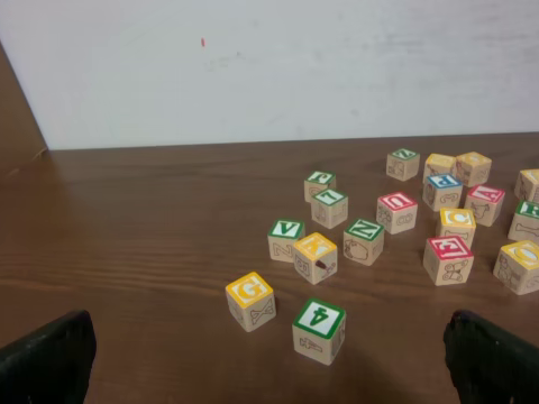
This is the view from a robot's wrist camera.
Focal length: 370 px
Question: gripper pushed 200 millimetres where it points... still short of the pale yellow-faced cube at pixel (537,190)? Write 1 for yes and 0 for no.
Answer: 1

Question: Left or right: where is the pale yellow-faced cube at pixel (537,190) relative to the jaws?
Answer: Right.

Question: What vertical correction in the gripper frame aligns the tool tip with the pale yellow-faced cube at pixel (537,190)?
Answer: 87 millimetres down.

